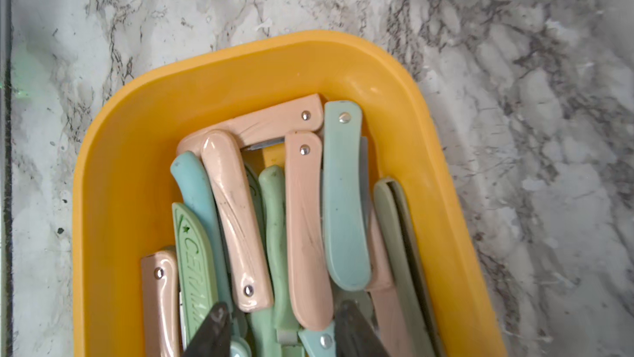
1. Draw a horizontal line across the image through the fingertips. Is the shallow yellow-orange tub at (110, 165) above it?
yes
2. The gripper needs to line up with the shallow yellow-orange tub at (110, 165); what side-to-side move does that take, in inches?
3.4 in left
